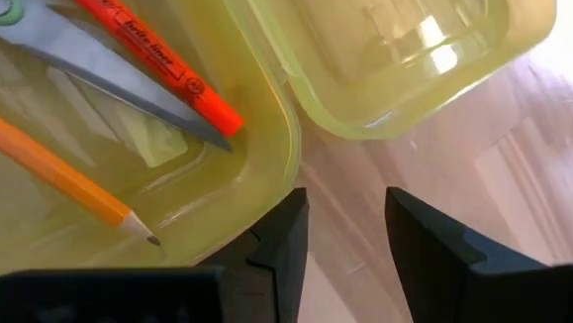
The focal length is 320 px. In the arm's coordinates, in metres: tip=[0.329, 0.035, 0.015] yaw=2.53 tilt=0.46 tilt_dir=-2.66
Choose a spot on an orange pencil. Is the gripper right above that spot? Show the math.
Orange pencil: at (36, 159)
Spot straight below the gripper: (331, 192)
Gap right in the picture: about -0.096 m
Gap up in the picture: about 0.013 m
Picture right, in the arm's axes = (cos(yaw), sin(yaw)) = (cos(2.53), sin(2.53)) = (-0.819, 0.574)
Picture up, in the arm's axes = (-sin(yaw), cos(yaw)) = (-0.574, -0.819)
Move = gap right * picture right + gap up * picture up = -0.096 * (-0.819, 0.574) + 0.013 * (-0.574, -0.819) = (0.071, -0.066) m
New position = tip + move = (0.329, 0.035) + (0.071, -0.066) = (0.400, -0.031) m
Length of the move = sqrt(0.071^2 + (-0.066)^2) = 0.097 m
Lined up (within 0.02 m)? 0.097 >= 0.02, so no
